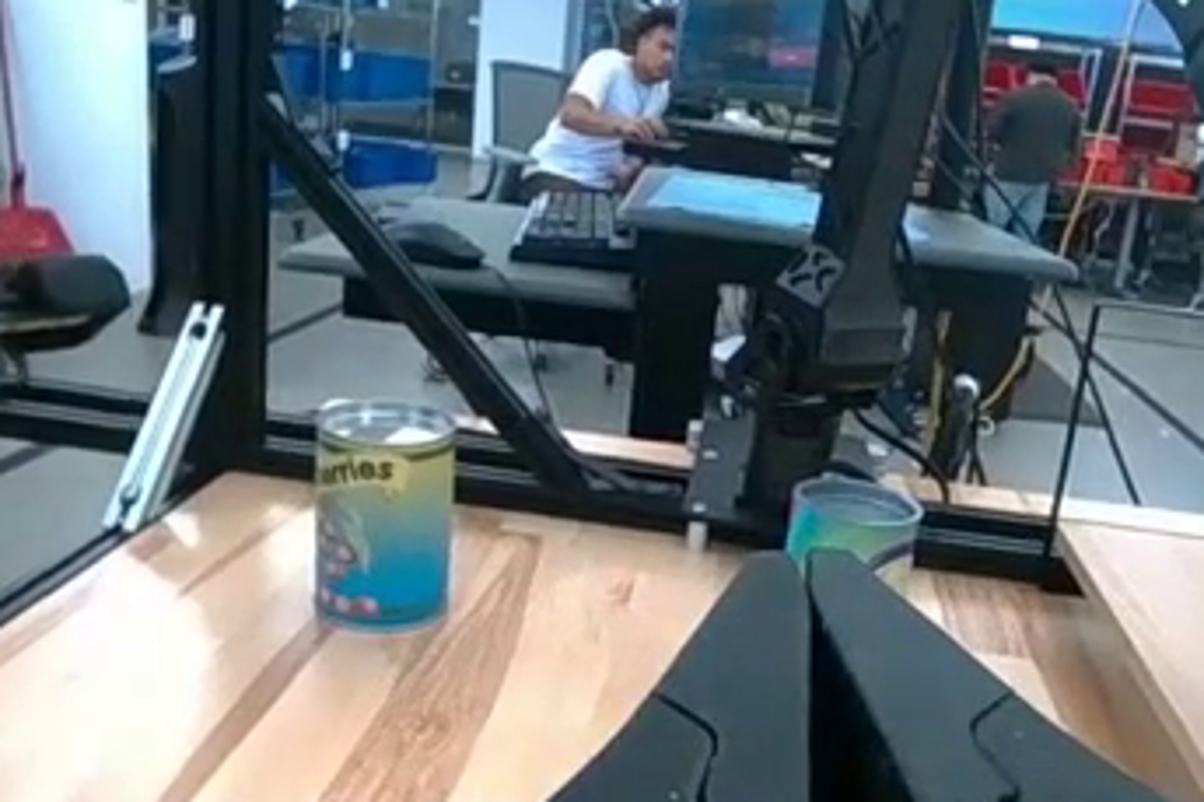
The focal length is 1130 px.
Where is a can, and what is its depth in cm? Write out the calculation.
Pixel: (386, 439)
Endpoints: (316, 514), (453, 514)
Size in the image = 453 - 316 = 137 px
True size ≈ 6.7 cm
Depth = focal length * true size / size in the image = 1130 * 6.7 / 137 = 55.3 cm
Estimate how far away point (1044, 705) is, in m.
0.561
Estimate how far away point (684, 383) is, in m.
1.174
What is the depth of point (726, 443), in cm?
79.2
